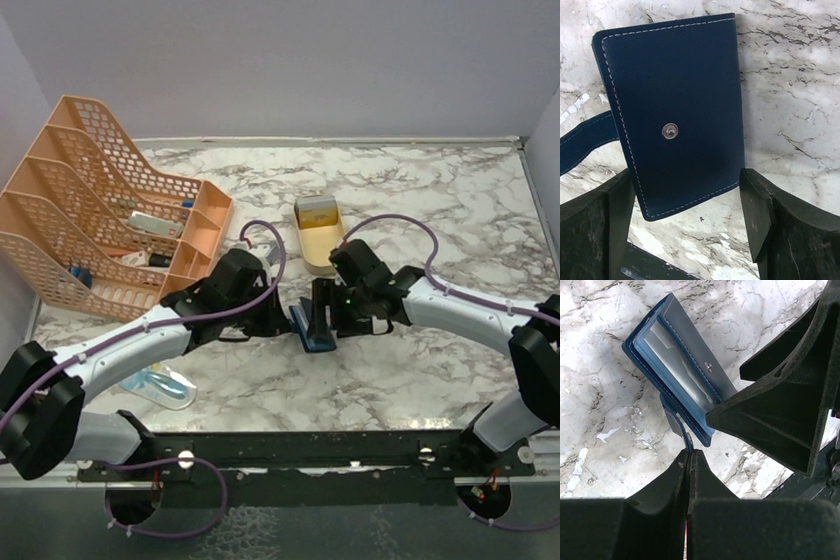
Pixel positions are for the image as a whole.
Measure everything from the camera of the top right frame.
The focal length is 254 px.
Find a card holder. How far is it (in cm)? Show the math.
Location: (678, 111)
Edges: (662, 22), (688, 208)
Span in the image = √((688 − 662)² + (208 − 22)²) = 188 px
Real span ≈ 10.3 cm
Distance = focal length × real span / span in the image = 254 × 10.3 / 188 = 13.9 cm
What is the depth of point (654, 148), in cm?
13.2
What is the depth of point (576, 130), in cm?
12.9
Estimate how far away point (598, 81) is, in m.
0.199
